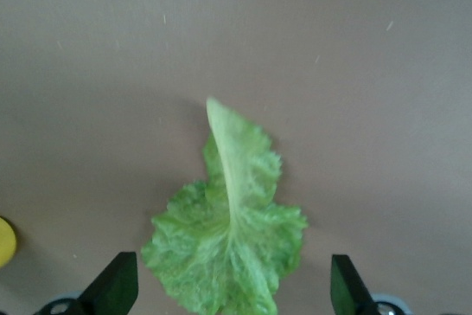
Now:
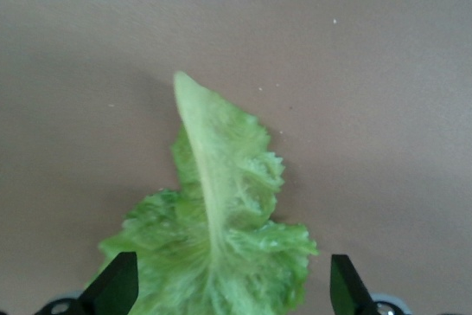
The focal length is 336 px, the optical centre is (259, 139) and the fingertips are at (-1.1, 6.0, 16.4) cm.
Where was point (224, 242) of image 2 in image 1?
[239, 216]
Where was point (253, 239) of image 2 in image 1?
[260, 214]
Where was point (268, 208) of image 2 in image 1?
[270, 192]
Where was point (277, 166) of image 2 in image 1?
[277, 161]
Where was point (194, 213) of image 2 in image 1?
[218, 195]
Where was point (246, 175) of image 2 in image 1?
[255, 167]
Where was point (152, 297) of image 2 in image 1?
[188, 258]
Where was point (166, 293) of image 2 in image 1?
[199, 252]
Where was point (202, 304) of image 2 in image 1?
[224, 263]
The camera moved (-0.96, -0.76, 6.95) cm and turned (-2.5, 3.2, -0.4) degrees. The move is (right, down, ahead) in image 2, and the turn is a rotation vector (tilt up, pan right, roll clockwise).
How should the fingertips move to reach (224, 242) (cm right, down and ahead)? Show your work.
Match in image 1: (239, 216)
Lens distortion: small
Corrected for the turn = (239, 216) rotated by (2.5, -3.2, 0.4) degrees = (220, 201)
Shift in y = 201 - 242 = -41 px
Pixels from centre = 201 - 139 = 62 px
Depth = (focal length × move down - pixels from centre × move ahead) / shift = (336 × (-0.76) - 62 × 6.95) / (-41) = (-255.36 - 430.9) / (-41) = -686.26 / (-41) = 16.7 cm
Right of the camera = (x - centre x) × depth / focal length = (224 - 259) × 16.7 / 336 = -1.7 cm
Down from the camera = (y - centre y) × depth / focal length = (242 - 139) × 16.7 / 336 = 5.1 cm
From the fingertips = (right, down, depth) - fingertips = (-1.7, 5.1, 16.7) - (-1.1, 6.0, 16.4) = (-0.6, -0.9, 0.3) cm
Would closing now pinch that exact spot? yes
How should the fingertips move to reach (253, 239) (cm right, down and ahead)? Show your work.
Match in image 1: (260, 214)
Lens distortion: small
Corrected for the turn = (260, 214) rotated by (2.5, -3.2, 0.4) degrees = (241, 199)
Shift in y = 199 - 239 = -40 px
Pixels from centre = 199 - 139 = 60 px
Depth = (focal length × move down - pixels from centre × move ahead) / shift = (336 × (-0.76) - 60 × 6.95) / (-40) = (-255.36 - 417) / (-40) = -672.36 / (-40) = 16.8 cm
Right of the camera = (x - centre x) × depth / focal length = (253 - 259) × 16.8 / 336 = -0.3 cm
Down from the camera = (y - centre y) × depth / focal length = (239 - 139) × 16.8 / 336 = 5.0 cm
From the fingertips = (right, down, depth) - fingertips = (-0.3, 5.0, 16.8) - (-1.1, 6.0, 16.4) = (0.8, -1.0, 0.4) cm
Would closing now pinch that exact spot? maybe
